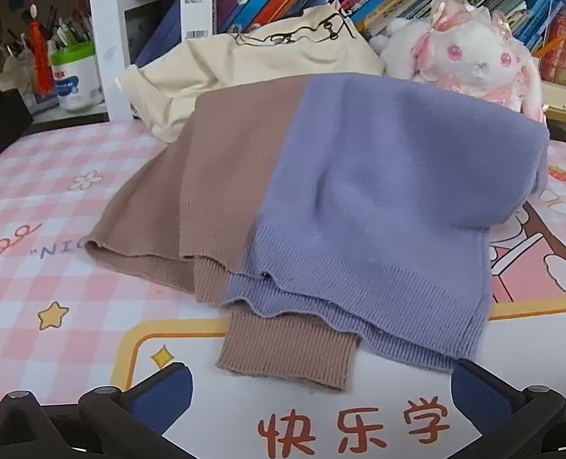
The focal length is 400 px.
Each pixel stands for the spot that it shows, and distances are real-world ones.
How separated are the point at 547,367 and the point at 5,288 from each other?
0.396 m

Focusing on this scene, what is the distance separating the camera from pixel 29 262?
0.945ft

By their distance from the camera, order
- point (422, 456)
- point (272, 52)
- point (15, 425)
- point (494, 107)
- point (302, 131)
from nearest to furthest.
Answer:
point (15, 425), point (422, 456), point (494, 107), point (302, 131), point (272, 52)

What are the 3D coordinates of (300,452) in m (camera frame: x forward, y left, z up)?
(0.172, -0.007, -0.107)

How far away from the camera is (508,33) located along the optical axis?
37.4cm

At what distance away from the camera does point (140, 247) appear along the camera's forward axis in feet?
0.939

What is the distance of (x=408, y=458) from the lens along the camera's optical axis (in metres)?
0.165

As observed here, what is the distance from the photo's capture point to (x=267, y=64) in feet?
1.497

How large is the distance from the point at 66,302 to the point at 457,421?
0.860ft

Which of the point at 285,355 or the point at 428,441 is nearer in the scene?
the point at 428,441

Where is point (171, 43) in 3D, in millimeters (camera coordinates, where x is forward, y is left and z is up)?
(514, 162, 266)

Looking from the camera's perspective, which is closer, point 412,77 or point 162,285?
point 162,285

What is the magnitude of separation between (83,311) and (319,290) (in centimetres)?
16.1

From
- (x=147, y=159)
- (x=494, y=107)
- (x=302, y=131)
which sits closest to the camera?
(x=494, y=107)

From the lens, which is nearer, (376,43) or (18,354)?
(18,354)

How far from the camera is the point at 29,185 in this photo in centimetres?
39.0

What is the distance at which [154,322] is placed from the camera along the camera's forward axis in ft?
0.787

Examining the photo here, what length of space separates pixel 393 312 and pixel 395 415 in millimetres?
65

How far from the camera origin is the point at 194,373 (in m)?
0.211

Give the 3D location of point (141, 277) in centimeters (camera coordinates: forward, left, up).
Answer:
(27.1, 10.0, -3.2)

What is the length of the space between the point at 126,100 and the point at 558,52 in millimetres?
634

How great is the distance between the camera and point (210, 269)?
0.249m

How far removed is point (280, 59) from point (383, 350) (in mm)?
371
